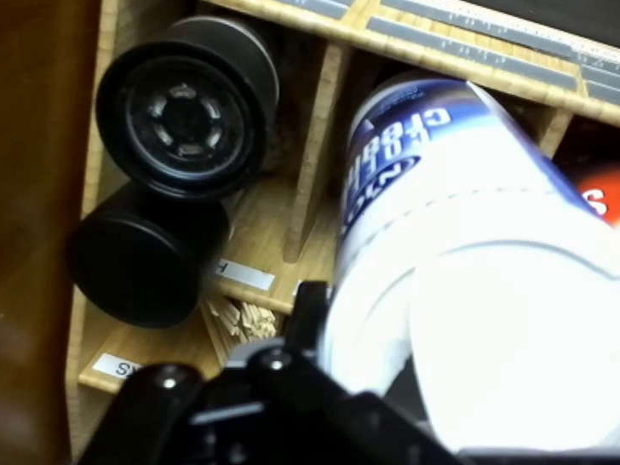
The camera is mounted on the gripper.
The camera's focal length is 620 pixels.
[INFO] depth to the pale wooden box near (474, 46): 263 mm.
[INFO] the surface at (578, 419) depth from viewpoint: 138 mm.
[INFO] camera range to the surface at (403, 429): 91 mm.
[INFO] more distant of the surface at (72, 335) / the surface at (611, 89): The surface at (72, 335).
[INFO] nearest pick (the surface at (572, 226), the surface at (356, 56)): The surface at (572, 226).
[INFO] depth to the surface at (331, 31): 257 mm.
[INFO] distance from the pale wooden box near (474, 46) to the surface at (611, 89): 60 mm.
